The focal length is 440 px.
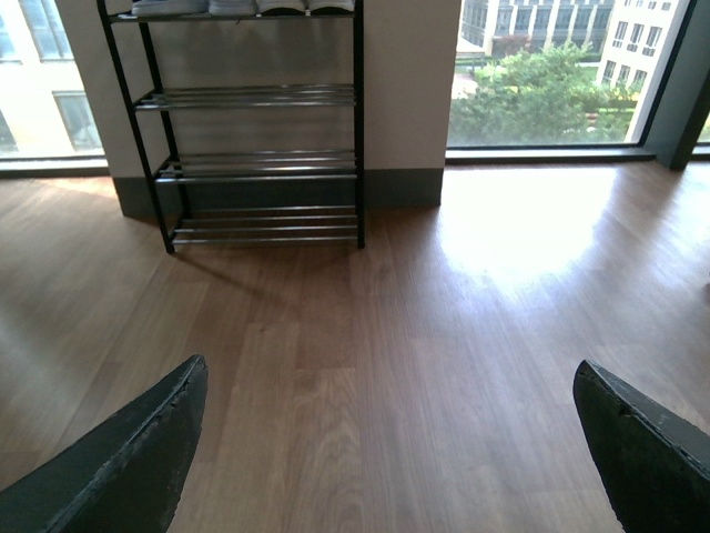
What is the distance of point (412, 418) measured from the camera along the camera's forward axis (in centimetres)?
70.2

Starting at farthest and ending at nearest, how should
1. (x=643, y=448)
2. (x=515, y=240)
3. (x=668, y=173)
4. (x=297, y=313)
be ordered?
(x=668, y=173) > (x=515, y=240) > (x=297, y=313) > (x=643, y=448)

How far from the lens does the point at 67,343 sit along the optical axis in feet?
2.76

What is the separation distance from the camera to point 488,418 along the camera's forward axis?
70.0 cm

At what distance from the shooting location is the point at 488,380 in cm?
76.7

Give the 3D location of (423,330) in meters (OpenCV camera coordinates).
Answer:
(0.134, 0.116, 0.875)

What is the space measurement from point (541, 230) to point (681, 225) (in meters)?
0.41

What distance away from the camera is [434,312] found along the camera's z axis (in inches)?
36.24

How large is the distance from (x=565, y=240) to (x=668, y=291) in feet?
0.87

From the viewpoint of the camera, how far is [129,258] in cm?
108.8

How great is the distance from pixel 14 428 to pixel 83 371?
0.13 meters

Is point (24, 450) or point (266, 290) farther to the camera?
point (266, 290)

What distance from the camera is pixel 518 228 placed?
1218mm

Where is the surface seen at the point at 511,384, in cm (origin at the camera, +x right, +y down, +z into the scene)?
(26.9, 19.4, 75.7)

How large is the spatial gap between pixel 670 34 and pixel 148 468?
5.976ft

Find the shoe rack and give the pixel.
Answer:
(261, 122)

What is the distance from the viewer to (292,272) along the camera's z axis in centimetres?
103.9

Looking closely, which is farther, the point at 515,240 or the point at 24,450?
the point at 515,240
